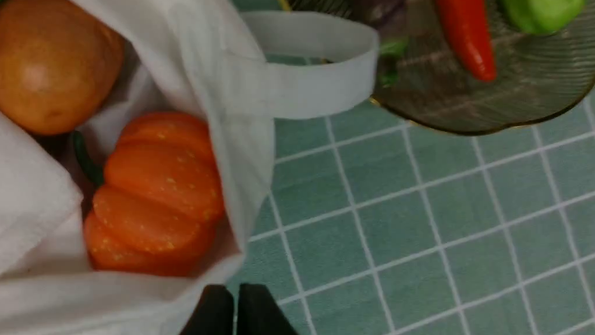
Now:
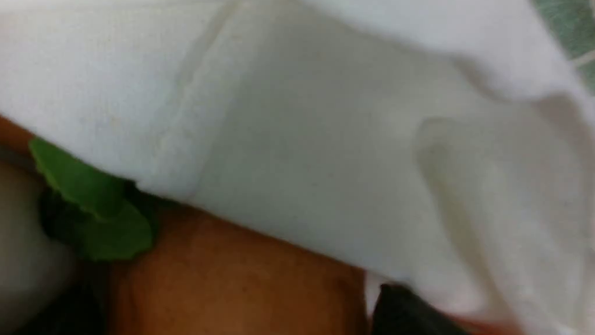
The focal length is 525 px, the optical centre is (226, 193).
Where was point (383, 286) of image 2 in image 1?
on the gripper
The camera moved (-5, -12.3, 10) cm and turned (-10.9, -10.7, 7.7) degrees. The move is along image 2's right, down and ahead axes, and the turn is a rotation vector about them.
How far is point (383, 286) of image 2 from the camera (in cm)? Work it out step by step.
Same point in image 1: it moves with the camera, so can't triangulate
Depth by eye ≈ 11.5 cm
